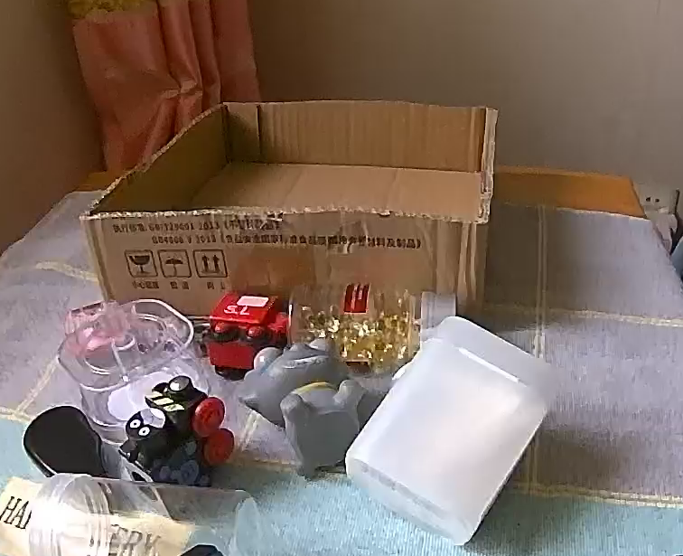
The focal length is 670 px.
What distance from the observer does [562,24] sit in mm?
982

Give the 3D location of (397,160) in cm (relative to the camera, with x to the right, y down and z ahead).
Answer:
(4.9, -10.8, 61.1)

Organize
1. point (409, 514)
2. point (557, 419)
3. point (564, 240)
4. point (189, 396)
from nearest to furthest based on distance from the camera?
point (409, 514), point (189, 396), point (557, 419), point (564, 240)

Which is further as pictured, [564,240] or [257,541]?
[564,240]

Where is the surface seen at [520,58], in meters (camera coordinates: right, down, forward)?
(0.275, -0.364, 1.030)

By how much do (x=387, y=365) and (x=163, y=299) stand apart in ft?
0.52

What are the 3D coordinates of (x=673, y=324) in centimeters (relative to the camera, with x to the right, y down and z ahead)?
(21.5, 2.5, 40.3)

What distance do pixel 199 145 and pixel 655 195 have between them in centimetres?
81.8

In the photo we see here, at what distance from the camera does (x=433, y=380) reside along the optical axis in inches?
11.47

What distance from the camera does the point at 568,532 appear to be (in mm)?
274

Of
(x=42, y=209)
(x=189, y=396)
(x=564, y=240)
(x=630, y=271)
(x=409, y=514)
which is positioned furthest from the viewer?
(x=42, y=209)

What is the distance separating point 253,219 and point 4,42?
1.985 ft

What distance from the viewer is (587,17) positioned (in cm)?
96.4

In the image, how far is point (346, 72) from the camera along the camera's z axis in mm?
1126

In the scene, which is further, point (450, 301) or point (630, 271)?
point (630, 271)

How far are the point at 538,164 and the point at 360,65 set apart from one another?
345 millimetres

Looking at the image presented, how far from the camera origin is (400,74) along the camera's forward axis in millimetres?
1103

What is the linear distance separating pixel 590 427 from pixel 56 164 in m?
0.83

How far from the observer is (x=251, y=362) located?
14.92 inches

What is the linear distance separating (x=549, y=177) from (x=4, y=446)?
50.9 cm

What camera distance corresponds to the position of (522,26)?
1.00 meters

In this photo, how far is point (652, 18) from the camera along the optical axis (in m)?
0.93

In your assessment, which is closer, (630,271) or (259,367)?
(259,367)
